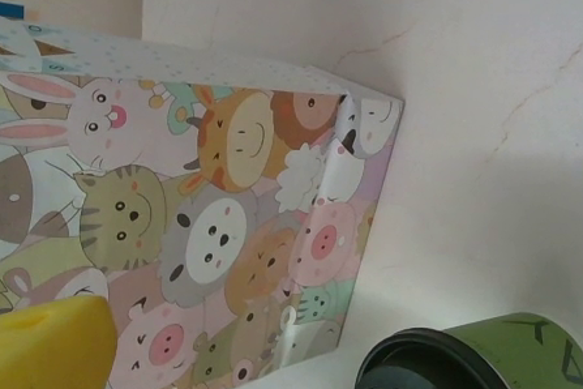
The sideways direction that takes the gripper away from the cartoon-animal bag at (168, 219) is right.
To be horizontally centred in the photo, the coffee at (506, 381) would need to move left.
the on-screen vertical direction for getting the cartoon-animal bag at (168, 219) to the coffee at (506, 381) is down
